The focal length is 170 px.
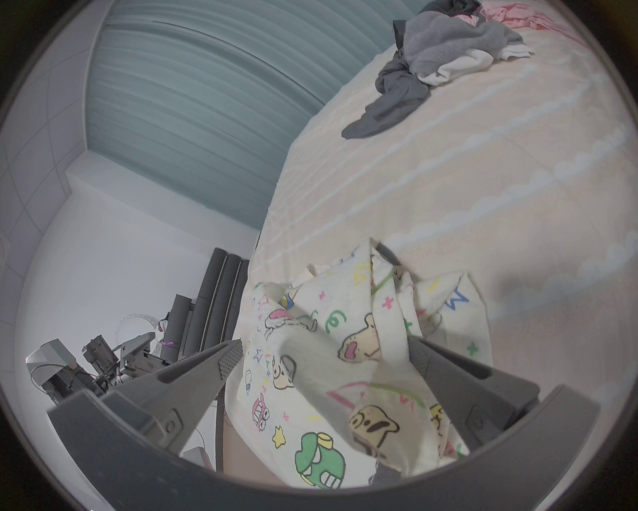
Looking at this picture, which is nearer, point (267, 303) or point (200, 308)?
point (267, 303)

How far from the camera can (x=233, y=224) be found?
2056 millimetres

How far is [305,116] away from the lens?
1120mm

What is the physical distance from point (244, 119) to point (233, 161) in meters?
0.443

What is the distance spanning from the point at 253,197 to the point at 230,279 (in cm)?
96.5

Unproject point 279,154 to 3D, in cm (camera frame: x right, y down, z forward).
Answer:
(-36.0, -93.8, 142.7)

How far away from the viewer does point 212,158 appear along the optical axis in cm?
138.3

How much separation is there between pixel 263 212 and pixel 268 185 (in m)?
0.432

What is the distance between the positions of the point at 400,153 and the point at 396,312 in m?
0.211

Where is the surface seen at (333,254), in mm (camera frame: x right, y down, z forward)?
(21, -2, 237)

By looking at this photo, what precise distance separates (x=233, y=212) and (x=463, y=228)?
89.59 inches

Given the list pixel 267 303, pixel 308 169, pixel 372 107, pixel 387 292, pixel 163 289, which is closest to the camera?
pixel 387 292

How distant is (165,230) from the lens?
1508mm

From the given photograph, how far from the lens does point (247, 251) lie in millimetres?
2086

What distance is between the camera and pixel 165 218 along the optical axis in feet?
4.842

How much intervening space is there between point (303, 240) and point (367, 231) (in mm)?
154

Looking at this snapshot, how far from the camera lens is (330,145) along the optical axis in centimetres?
42.4

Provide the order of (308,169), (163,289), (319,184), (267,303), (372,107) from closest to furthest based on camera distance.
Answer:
(267,303), (372,107), (319,184), (308,169), (163,289)

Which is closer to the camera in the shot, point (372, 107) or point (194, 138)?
point (372, 107)

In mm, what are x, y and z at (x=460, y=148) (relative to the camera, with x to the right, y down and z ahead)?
(148, -112, 129)

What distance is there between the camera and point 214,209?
1.890 metres

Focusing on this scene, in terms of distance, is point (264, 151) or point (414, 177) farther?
point (264, 151)

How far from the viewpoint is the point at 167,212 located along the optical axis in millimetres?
1501
